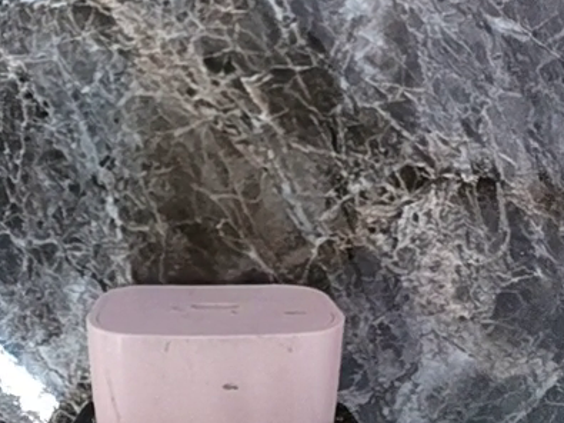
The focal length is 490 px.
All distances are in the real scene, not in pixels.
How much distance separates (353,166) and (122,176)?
47mm

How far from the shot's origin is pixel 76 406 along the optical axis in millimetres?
97

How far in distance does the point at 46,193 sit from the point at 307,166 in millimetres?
54

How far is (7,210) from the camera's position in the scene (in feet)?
0.294

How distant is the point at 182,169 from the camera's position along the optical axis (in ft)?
0.312

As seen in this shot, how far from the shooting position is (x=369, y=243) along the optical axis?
0.340ft

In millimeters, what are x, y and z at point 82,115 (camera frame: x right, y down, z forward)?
(-40, -19, 90)

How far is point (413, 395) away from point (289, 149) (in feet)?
0.217

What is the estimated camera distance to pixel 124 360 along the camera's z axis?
7.0 cm

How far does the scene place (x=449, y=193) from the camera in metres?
0.106

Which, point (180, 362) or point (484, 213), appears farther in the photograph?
point (484, 213)

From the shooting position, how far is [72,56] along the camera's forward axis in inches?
3.47

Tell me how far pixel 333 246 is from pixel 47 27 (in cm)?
7.5

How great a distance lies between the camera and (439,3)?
0.100 metres

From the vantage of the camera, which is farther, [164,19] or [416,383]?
[416,383]

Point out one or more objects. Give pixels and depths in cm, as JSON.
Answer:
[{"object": "pink plug", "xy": [214, 407], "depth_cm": 7.3}]

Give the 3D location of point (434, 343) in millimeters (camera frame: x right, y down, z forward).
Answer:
(37, 31, 110)

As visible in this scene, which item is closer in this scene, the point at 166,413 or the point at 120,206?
the point at 166,413
